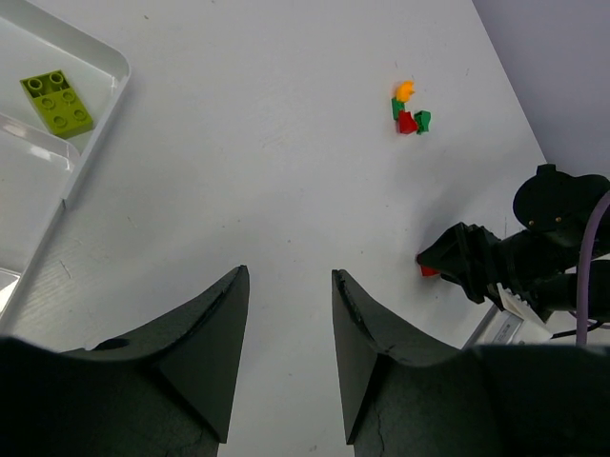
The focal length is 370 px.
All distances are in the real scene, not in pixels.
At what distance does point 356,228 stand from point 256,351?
0.630 ft

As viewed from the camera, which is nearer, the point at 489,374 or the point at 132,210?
the point at 489,374

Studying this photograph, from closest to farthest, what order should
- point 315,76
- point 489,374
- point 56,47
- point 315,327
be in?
point 489,374
point 56,47
point 315,327
point 315,76

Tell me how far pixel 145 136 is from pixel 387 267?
320 millimetres

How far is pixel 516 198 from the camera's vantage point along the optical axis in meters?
0.349

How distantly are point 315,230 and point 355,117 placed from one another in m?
0.170

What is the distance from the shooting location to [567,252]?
14.43 inches

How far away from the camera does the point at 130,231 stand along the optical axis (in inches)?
13.07

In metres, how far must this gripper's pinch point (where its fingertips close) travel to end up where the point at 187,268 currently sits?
0.229

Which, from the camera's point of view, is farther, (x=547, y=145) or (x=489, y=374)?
(x=547, y=145)

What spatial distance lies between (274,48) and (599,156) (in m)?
0.675

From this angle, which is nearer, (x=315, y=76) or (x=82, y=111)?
(x=82, y=111)

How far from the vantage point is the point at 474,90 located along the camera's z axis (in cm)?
64.7

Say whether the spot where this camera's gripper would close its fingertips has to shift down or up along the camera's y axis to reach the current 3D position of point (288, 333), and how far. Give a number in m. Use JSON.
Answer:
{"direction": "down", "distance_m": 0.092}

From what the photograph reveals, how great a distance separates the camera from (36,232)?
29.4 centimetres

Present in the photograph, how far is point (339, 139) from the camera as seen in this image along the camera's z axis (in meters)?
0.472

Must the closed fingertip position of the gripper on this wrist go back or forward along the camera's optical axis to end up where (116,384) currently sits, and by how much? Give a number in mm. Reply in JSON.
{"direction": "back", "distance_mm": 101}

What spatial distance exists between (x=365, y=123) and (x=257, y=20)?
0.183 meters

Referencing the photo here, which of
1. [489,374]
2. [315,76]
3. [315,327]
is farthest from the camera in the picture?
[315,76]

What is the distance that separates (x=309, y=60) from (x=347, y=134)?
0.104 metres

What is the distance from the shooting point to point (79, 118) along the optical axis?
0.999 ft

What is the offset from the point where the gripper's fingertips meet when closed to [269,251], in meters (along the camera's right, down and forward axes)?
(-0.031, 0.005, 0.250)

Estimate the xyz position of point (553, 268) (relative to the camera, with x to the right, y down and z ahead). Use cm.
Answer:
(25.9, 4.0, 38.3)

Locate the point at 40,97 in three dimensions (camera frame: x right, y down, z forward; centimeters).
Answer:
(-21.0, -10.6, 29.4)

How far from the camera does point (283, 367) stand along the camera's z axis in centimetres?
38.9

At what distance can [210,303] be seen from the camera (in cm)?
10.3

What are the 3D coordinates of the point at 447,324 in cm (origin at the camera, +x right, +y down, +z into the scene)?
(20.4, 13.3, 52.8)
